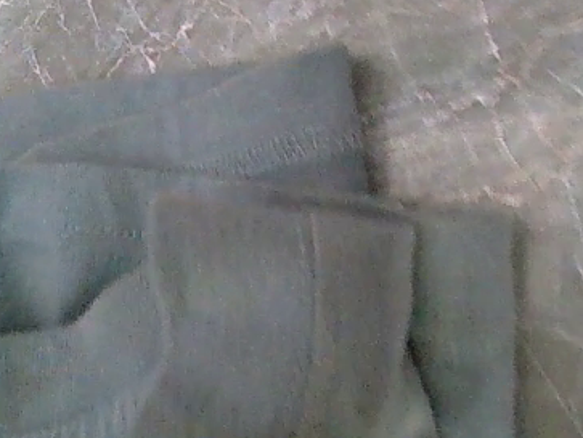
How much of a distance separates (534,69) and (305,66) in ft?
0.15

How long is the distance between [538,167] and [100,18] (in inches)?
4.48

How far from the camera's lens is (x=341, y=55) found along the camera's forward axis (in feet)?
0.43

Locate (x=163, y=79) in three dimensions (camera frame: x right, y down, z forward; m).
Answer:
(-0.031, -0.033, 0.153)

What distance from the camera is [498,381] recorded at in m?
0.11

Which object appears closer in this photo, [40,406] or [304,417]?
[304,417]

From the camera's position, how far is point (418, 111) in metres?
0.12

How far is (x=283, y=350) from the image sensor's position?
0.11 metres

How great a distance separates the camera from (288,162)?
0.14 metres

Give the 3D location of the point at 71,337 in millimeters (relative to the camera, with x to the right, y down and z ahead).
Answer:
(-46, 25, 132)

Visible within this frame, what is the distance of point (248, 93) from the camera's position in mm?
141

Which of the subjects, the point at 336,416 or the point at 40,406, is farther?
the point at 40,406

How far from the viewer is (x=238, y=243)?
11.4 cm

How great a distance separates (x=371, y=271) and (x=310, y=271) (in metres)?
0.01

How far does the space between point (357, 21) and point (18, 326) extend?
110mm

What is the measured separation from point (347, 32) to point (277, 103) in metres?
0.02

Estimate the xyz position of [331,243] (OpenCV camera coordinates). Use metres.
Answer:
(0.007, 0.004, 0.111)

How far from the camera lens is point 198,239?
0.379ft

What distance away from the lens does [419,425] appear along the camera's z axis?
113 mm

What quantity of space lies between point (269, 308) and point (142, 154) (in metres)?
0.06
